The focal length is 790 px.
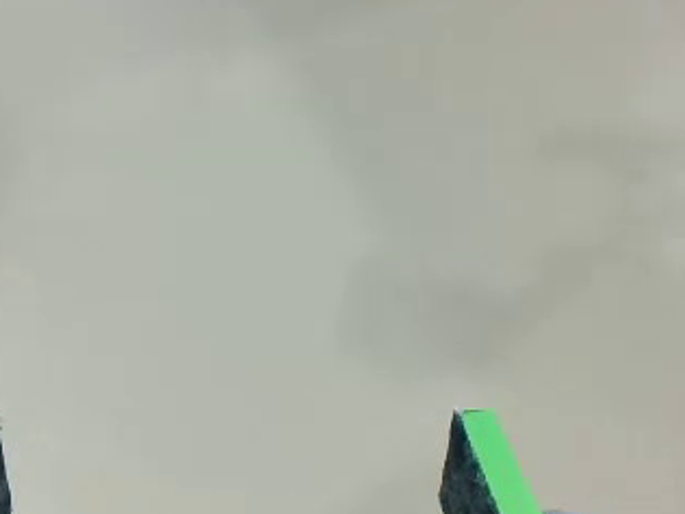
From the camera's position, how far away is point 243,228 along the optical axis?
0.365 metres

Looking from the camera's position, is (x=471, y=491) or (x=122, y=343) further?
(x=122, y=343)

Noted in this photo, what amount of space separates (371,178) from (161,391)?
14.2 cm

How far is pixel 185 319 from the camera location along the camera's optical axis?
35.9 centimetres

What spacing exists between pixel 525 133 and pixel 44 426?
0.912ft

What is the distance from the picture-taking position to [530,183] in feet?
1.275

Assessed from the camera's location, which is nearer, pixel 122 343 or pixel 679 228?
pixel 122 343

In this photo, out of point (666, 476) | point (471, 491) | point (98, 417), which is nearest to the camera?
point (471, 491)

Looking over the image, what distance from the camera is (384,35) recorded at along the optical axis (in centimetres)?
38.5

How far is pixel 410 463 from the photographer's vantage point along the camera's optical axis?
367 millimetres

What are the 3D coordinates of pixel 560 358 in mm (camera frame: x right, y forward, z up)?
(109, 381, -51)

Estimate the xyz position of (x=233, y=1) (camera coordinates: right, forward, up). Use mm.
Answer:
(-54, 377, 129)

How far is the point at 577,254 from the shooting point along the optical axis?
0.388m

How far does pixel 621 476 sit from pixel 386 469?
0.410 feet

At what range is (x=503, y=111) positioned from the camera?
39.1 cm

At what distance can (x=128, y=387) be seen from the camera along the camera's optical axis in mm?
353

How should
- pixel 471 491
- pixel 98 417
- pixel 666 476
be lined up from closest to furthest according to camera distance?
pixel 471 491, pixel 98 417, pixel 666 476

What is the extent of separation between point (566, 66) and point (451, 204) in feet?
0.333

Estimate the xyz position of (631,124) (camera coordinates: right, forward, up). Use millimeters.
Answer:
(157, 400, 70)

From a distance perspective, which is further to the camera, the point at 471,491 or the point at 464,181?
the point at 464,181

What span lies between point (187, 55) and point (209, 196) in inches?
2.85

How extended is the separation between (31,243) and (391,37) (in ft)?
0.673

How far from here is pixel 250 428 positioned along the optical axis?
35.9 cm
